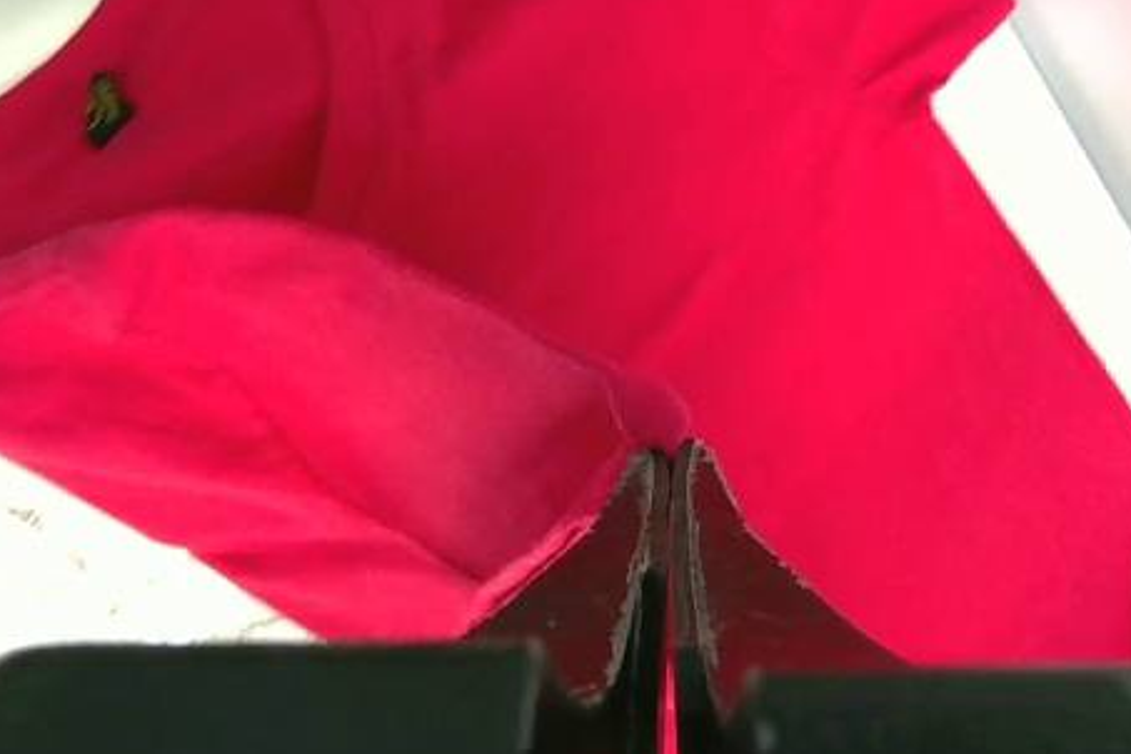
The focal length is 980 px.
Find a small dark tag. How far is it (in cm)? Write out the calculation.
Location: (108, 111)
Edges: (109, 73), (109, 143)
Span in the image = 143 - 73 = 70 px
Physical span ≈ 2.0 cm
Distance = focal length × physical span / span in the image = 980 × 2.0 / 70 = 28.0 cm
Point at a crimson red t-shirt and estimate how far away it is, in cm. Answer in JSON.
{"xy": [585, 31], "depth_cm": 34.2}
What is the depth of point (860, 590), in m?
0.454
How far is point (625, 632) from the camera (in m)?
0.081
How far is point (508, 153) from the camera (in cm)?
33.8
